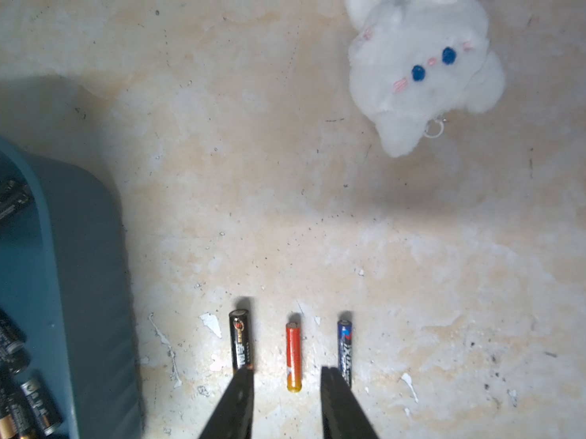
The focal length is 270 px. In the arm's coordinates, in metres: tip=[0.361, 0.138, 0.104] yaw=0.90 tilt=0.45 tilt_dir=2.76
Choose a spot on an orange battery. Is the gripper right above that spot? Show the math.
Orange battery: pixel (292, 328)
Spot straight below the gripper: (299, 306)
Offset right in the image ≈ -0.005 m
Offset up in the image ≈ -0.013 m
Image right, in the arm's axes = (cos(yaw), sin(yaw)) = (cos(0.90), sin(0.90)) = (0.622, 0.783)
Image up, in the arm's axes = (-sin(yaw), cos(yaw)) = (-0.783, 0.622)
Move = offset right × image right + offset up × image up = -0.005 × (0.622, 0.783) + (-0.013) × (-0.783, 0.622) = (0.007, -0.012) m
Goal = tip + move = (0.361, 0.138) + (0.007, -0.012) = (0.368, 0.126) m
Distance to move = √(0.007² + (-0.012)²) = 0.014 m
Lined up (within 0.02 m)? 0.014 < 0.02, so yes
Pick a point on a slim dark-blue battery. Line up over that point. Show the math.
Slim dark-blue battery: pixel (344, 325)
Spot straight below the gripper: (299, 306)
Offset right in the image ≈ 0.030 m
Offset up in the image ≈ -0.008 m
Image right, in the arm's axes = (cos(yaw), sin(yaw)) = (cos(0.90), sin(0.90)) = (0.622, 0.783)
Image up, in the arm's axes = (-sin(yaw), cos(yaw)) = (-0.783, 0.622)
Move = offset right × image right + offset up × image up = 0.030 × (0.622, 0.783) + (-0.008) × (-0.783, 0.622) = (0.025, 0.019) m
Goal = tip + move = (0.361, 0.138) + (0.025, 0.019) = (0.386, 0.157) m
Distance to move = √(0.025² + 0.019²) = 0.031 m
Lined up to begin with (within 0.02 m)? 0.031 ≥ 0.02, so no
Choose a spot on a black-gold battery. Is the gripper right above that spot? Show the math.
Black-gold battery: pixel (239, 315)
Spot straight below the gripper: (299, 306)
Offset right in the image ≈ -0.041 m
Offset up in the image ≈ -0.005 m
Image right, in the arm's axes = (cos(yaw), sin(yaw)) = (cos(0.90), sin(0.90)) = (0.622, 0.783)
Image up, in the arm's axes = (-sin(yaw), cos(yaw)) = (-0.783, 0.622)
Move = offset right × image right + offset up × image up = -0.041 × (0.622, 0.783) + (-0.005) × (-0.783, 0.622) = (-0.022, -0.035) m
Goal = tip + move = (0.361, 0.138) + (-0.022, -0.035) = (0.339, 0.103) m
Distance to move = √((-0.022)² + (-0.035)²) = 0.041 m
Lined up (within 0.02 m)? 0.041 ≥ 0.02, so no
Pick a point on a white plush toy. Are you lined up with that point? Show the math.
White plush toy: pixel (426, 68)
Spot straight below the gripper: (299, 306)
Offset right in the image ≈ 0.063 m
Offset up in the image ≈ 0.127 m
Image right, in the arm's axes = (cos(yaw), sin(yaw)) = (cos(0.90), sin(0.90)) = (0.622, 0.783)
Image up, in the arm's axes = (-sin(yaw), cos(yaw)) = (-0.783, 0.622)
Move = offset right × image right + offset up × image up = 0.063 × (0.622, 0.783) + 0.127 × (-0.783, 0.622) = (-0.060, 0.128) m
Goal = tip + move = (0.361, 0.138) + (-0.060, 0.128) = (0.301, 0.266) m
Distance to move = √((-0.060)² + 0.128²) = 0.141 m
Lined up (within 0.02 m)? 0.141 ≥ 0.02, so no
